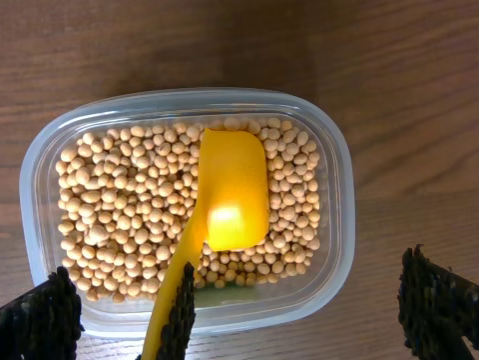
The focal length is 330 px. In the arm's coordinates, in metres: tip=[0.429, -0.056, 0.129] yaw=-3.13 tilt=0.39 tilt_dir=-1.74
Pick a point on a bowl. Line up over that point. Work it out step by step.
Bowl: pixel (236, 309)
Going straight down, the gripper lands at: (220, 245)
Offset right in the image: about 0.009 m
Offset up in the image: about -0.035 m
Image right, in the arm's axes = (cos(yaw), sin(yaw)) = (cos(-3.13), sin(-3.13)) = (-1.000, -0.012)
Image up, in the arm's axes = (-sin(yaw), cos(yaw)) = (0.012, -1.000)
Move = offset right * image right + offset up * image up = 0.009 * (-1.000, -0.012) + (-0.035) * (0.012, -1.000) = (-0.009, 0.035) m
Target = tip + move = (0.429, -0.056) + (-0.009, 0.035) = (0.420, -0.021) m
Length of the move = sqrt((-0.009)^2 + 0.035^2) = 0.036 m
Lined up before moving (within 0.02 m)? 0.036 >= 0.02, so no
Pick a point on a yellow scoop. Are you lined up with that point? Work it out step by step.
Yellow scoop: pixel (229, 219)
Going straight down, the gripper lands at: (220, 245)
Offset right in the image: about 0.004 m
Offset up in the image: about 0.014 m
Image right, in the arm's axes = (cos(yaw), sin(yaw)) = (cos(-3.13), sin(-3.13)) = (-1.000, -0.012)
Image up, in the arm's axes = (-sin(yaw), cos(yaw)) = (0.012, -1.000)
Move = offset right * image right + offset up * image up = 0.004 * (-1.000, -0.012) + 0.014 * (0.012, -1.000) = (-0.004, -0.014) m
Target = tip + move = (0.429, -0.056) + (-0.004, -0.014) = (0.425, -0.070) m
Length of the move = sqrt((-0.004)^2 + (-0.014)^2) = 0.015 m
Lined up (within 0.02 m)? 0.015 < 0.02, so yes
